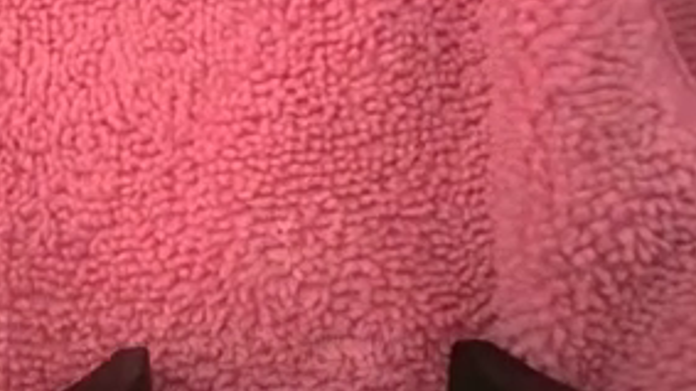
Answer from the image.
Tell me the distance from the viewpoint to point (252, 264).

11.3 cm.

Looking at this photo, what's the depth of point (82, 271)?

11.3 cm.

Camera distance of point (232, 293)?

11.2 cm.

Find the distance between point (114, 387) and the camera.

8.7 cm.

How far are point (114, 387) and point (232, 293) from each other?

2.8 cm.

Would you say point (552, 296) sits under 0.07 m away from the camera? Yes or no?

No.

